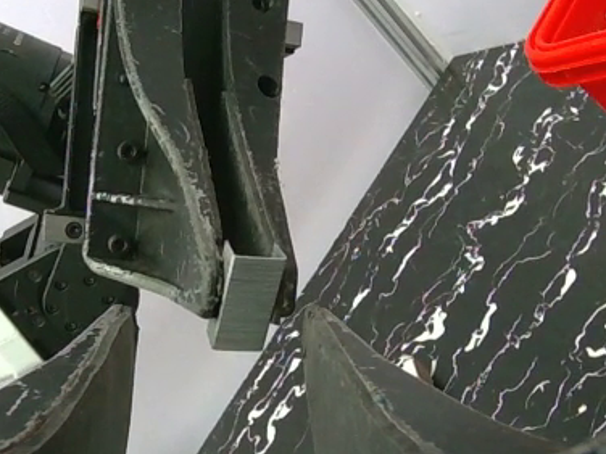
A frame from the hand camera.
Where along the depth axis is the surface at (548,390), counting from the camera? Use centimetres.

51

What's the distance from my viewpoint to the surface at (121,451)? Use centimetres.

12

Tell me how far into the scene the surface at (485,86) sits, measured from the camera. Use centimetres.

84

Distance of the surface at (456,342) from the lens? Use centimetres.

61

Please tell me the depth of the surface at (197,448) as seen from the camera. Use centimetres.

81

Estimate how far from the lens the surface at (294,103) is. Use centimetres.

87

How far from the camera would you say the surface at (269,2) is? Use centimetres.

21

